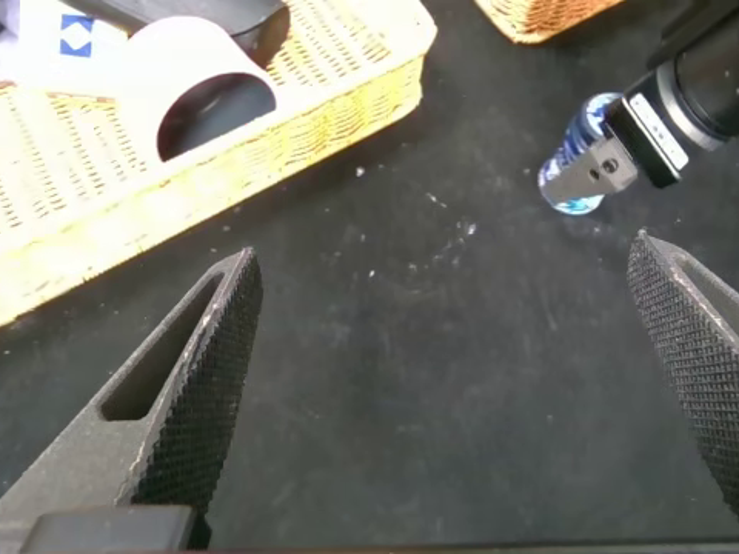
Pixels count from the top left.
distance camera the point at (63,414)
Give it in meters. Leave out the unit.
0.307

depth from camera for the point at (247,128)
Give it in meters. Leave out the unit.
0.296

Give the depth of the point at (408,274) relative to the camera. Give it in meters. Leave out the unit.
0.340

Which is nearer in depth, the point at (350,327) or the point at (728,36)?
point at (728,36)

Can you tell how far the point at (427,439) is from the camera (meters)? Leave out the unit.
0.304

